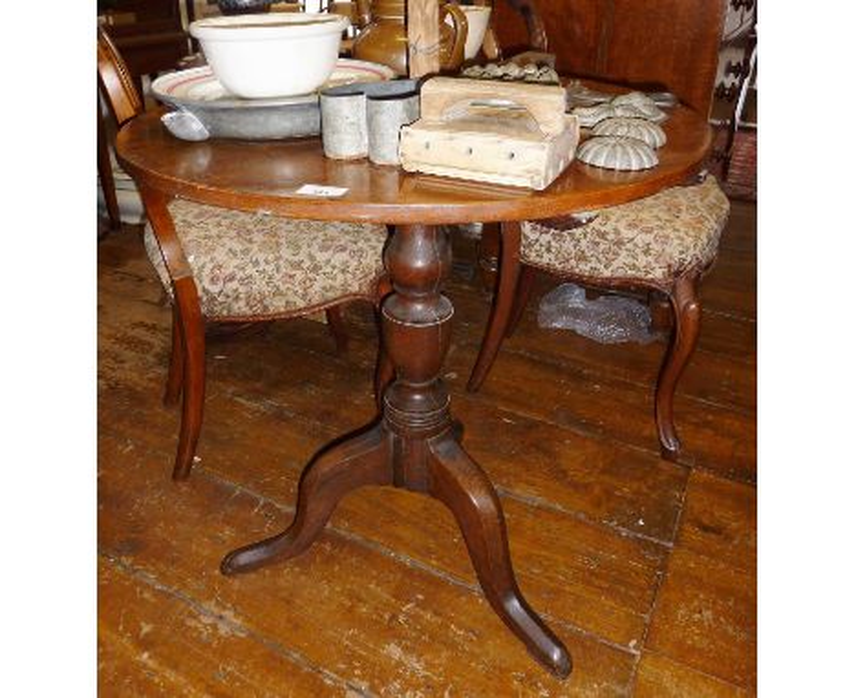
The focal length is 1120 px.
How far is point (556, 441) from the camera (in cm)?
224.6
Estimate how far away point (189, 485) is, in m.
2.100
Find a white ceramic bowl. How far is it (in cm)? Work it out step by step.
Position in the image: (271, 52)
Opposite edges: (203, 52), (337, 50)
Apparent size = √((337 − 203)² + (52 − 50)²) = 134 px
Actual size ≈ 17.8 cm
Depth = focal length × actual size / apparent size = 1120 × 17.8 / 134 = 148.8 cm
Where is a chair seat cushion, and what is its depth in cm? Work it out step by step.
Position in the image: (269, 260)
Opposite edges: (147, 251), (383, 267)
Apparent size = √((383 − 147)² + (267 − 251)²) = 237 px
Actual size ≈ 39.9 cm
Depth = focal length × actual size / apparent size = 1120 × 39.9 / 237 = 188.6 cm
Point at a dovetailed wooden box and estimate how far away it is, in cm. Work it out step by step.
Position in the image: (491, 132)
Opposite edges: (401, 130), (578, 136)
Apparent size = √((578 − 401)² + (136 − 130)²) = 177 px
Actual size ≈ 22.6 cm
Depth = focal length × actual size / apparent size = 1120 × 22.6 / 177 = 143.0 cm
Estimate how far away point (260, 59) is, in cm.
148.1
